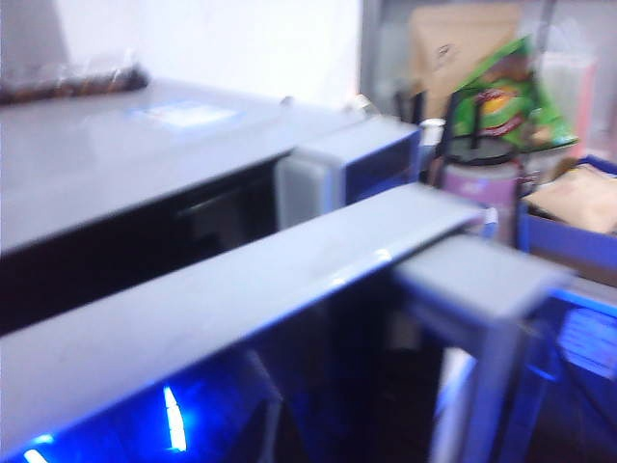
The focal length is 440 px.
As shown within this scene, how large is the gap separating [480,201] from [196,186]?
59.6 cm

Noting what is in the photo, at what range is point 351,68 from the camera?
0.911 metres

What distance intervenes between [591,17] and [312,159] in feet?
2.729

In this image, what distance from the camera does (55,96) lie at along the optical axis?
0.961 ft

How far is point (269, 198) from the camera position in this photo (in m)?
0.207

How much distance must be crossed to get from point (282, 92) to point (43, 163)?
24.54 inches

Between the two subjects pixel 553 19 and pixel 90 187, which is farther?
pixel 553 19

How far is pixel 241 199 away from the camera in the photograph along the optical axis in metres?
0.192

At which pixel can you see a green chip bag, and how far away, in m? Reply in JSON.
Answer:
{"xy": [501, 101], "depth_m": 0.773}

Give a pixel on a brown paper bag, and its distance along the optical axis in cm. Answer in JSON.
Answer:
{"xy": [453, 49], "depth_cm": 86.5}

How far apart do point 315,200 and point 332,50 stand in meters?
0.727

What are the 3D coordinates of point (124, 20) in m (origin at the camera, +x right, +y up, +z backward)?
(-0.223, 0.246, -0.511)

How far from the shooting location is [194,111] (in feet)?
0.863

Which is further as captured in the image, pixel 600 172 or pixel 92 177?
pixel 600 172

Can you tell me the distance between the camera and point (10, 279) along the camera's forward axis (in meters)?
0.126

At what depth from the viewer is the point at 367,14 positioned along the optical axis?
1.003 metres

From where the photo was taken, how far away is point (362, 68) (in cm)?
103.1

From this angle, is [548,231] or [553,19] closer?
[548,231]

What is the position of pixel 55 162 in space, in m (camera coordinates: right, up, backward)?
(-0.108, 0.029, -0.181)
